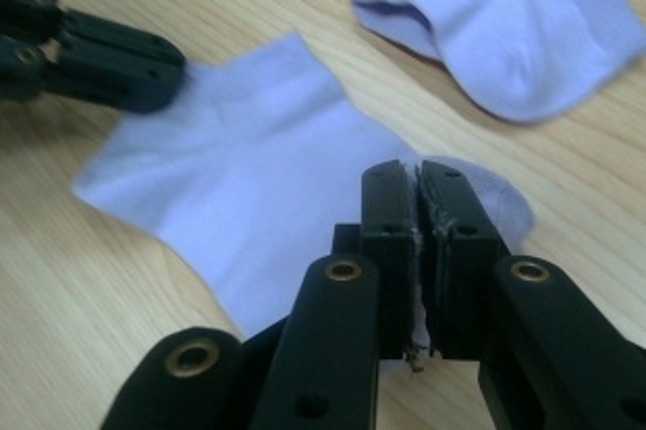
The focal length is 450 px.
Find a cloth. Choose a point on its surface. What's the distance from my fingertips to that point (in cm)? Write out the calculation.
Where the fingertips would meet: at (400, 206), depth ≈ 11.2 cm
Cloth: at (227, 173), depth ≈ 16.1 cm
Forward = object depth − fingertip depth = 16.1 − 11.2 = 4.9 cm
Right of the fingertips ≈ -5.8 cm
Down from the fingertips ≈ -0.9 cm
Distance = √(forward² + right² + down²) = √(4.9² + (-5.8)² + (-0.9)²) = 7.6 cm
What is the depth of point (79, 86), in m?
0.155
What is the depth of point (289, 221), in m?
0.152
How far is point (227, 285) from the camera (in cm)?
14.4
